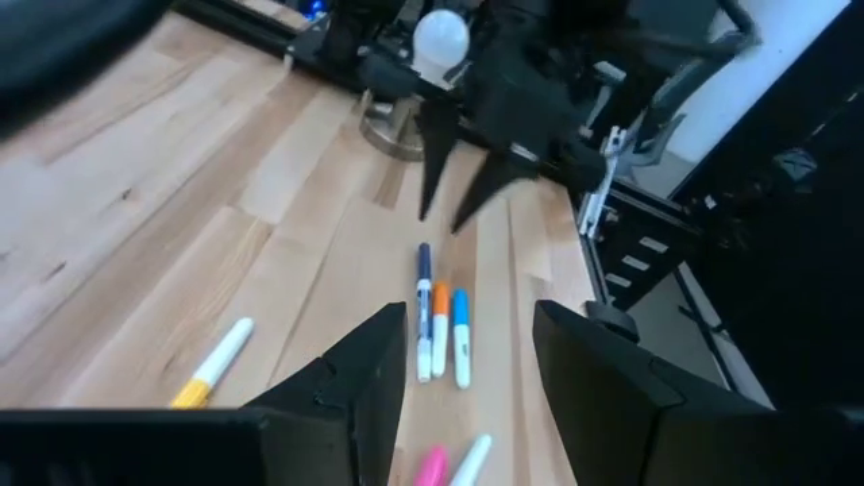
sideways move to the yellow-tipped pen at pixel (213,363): Left: 13.5 centimeters
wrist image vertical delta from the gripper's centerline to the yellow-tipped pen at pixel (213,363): Down: 9.0 centimeters
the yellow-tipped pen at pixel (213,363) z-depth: 24.4 centimeters
